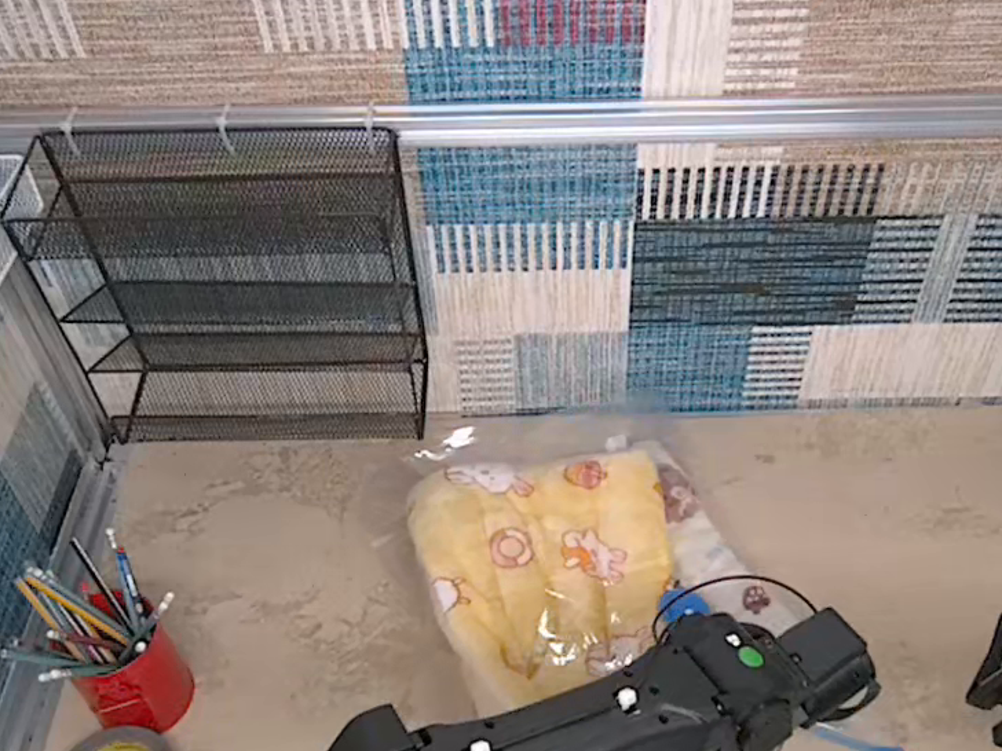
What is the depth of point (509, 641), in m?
0.940
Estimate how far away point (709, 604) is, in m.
1.014
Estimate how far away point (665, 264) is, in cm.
111.3
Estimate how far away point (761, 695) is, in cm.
60.8
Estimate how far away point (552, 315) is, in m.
1.163
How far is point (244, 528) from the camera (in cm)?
114.2
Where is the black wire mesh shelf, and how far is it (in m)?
(197, 275), 1.107 m
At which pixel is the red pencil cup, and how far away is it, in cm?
(164, 689), 96.5 cm
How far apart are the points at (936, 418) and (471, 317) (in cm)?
56.2
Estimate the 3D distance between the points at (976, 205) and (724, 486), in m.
0.382
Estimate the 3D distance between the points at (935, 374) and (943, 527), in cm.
21.3
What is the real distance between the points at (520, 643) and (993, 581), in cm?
52.5
